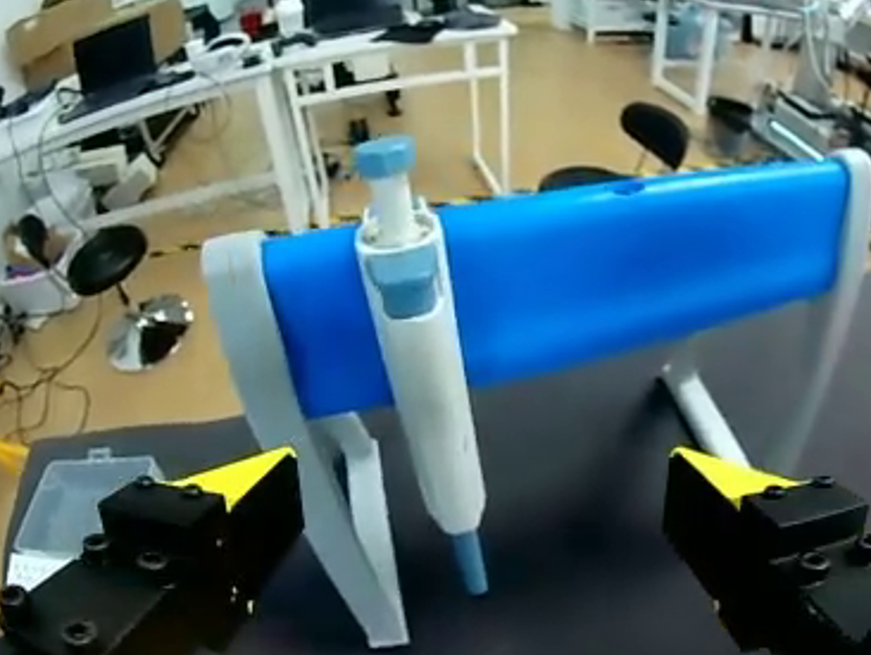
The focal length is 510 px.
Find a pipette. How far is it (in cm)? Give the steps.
Location: (412, 367)
Opposite edges: (387, 373), (463, 361)
Size in the image = sqrt((463 - 387)^2 + (373 - 361)^2) = 77 px
True size ≈ 2.3 cm
Depth = focal length * true size / size in the image = 510 * 2.3 / 77 = 15.2 cm
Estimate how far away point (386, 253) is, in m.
0.13
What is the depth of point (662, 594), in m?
0.29
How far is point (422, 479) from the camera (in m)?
0.17
